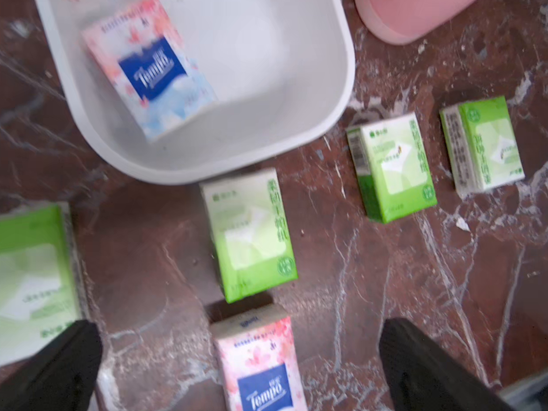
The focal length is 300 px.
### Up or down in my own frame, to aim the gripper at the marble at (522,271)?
down

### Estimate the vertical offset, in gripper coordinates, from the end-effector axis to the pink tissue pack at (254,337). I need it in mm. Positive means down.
94

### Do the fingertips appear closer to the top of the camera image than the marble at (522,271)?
No.

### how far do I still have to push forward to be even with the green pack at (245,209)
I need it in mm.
102

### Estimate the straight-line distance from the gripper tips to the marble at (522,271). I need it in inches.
13.8

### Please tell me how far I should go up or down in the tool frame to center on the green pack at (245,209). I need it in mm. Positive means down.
25

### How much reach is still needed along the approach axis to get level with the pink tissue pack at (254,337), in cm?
6.4

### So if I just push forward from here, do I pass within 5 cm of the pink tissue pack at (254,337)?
No.

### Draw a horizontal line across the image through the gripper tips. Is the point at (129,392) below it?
Yes.

